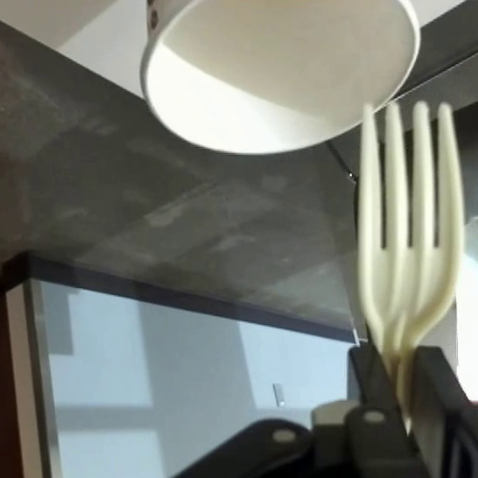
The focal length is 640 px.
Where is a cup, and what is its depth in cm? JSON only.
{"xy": [269, 66], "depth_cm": 22.9}
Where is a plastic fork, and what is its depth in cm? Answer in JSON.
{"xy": [402, 251], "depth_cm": 16.7}
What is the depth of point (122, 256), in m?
2.226
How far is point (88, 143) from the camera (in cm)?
161.2
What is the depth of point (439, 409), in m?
0.139
